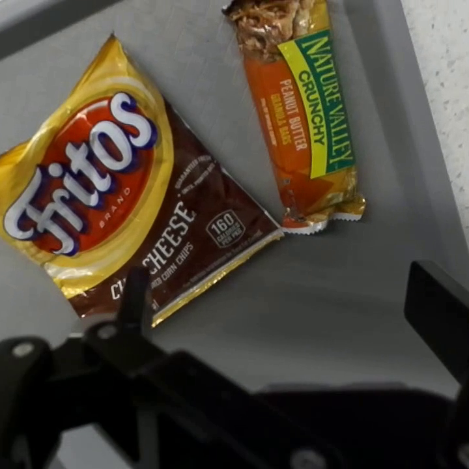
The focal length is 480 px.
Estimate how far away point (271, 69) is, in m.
0.22
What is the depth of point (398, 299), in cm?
29.2
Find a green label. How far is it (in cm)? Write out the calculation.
Position in the image: (308, 53)
Endpoints: (304, 37), (336, 171)
Apparent span = √((336 − 304)² + (171 − 37)²) = 138 px
Physical span ≈ 6.5 cm
Depth = focal length × physical span / apparent span = 480 × 6.5 / 138 = 22.6 cm
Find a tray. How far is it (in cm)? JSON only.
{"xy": [297, 323], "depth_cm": 29.5}
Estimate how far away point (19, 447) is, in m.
0.08
